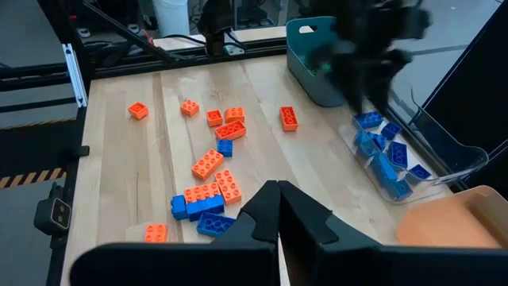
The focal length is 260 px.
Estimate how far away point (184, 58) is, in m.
0.76
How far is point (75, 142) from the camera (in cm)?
55.7
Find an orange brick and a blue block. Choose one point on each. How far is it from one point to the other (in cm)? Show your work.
Orange brick: pixel (230, 189), depth ≈ 48.2 cm
Blue block: pixel (214, 223), depth ≈ 43.6 cm
Difference across the image ≈ 5.5 cm
Depth difference = 48.2 - 43.6 = 4.6 cm
Total distance = sqrt(difference across the image^2 + depth difference^2) = sqrt(5.5^2 + 4.6^2) = 7.2 cm
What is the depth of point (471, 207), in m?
0.49
